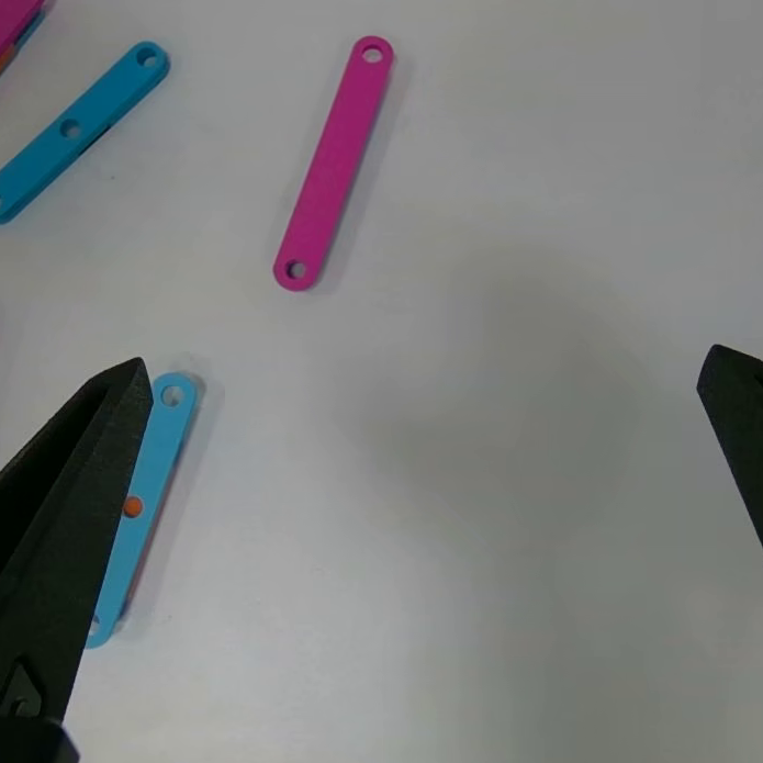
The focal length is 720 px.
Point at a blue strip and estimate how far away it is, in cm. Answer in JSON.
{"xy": [168, 426], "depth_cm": 30.8}
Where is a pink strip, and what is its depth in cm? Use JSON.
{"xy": [328, 179], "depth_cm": 32.5}
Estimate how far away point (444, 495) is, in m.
0.312
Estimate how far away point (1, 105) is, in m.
0.348
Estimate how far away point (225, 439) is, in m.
0.318
